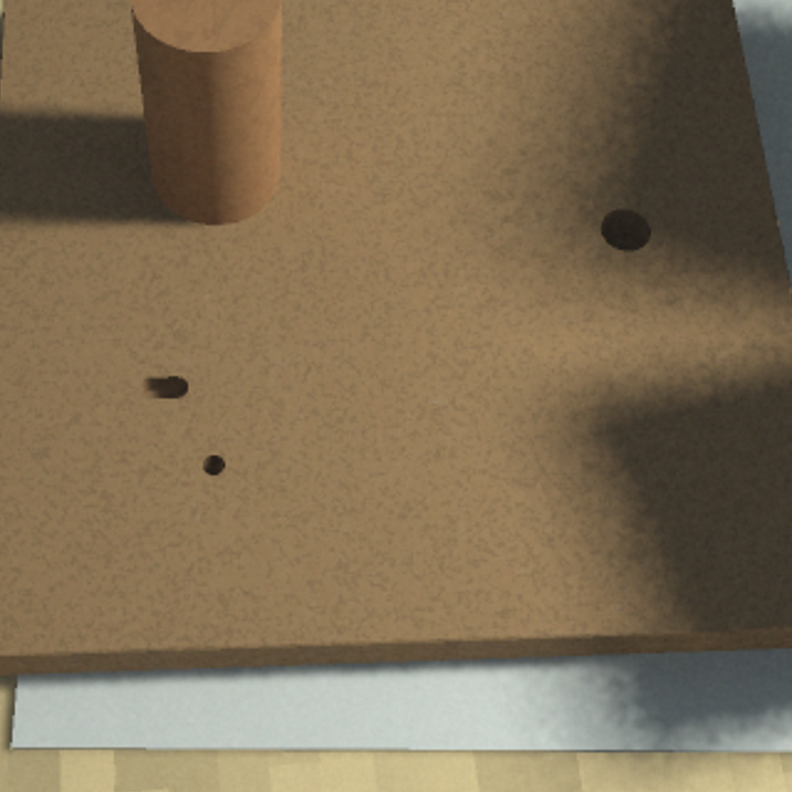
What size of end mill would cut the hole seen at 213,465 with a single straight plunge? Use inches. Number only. 0.2
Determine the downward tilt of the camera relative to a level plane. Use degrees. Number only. 62
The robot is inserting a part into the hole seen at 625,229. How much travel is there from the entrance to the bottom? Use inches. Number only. 0.4
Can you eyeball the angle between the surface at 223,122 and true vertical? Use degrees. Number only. 0
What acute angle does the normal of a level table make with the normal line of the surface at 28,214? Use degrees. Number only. 0
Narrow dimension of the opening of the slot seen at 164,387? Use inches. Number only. 0.2
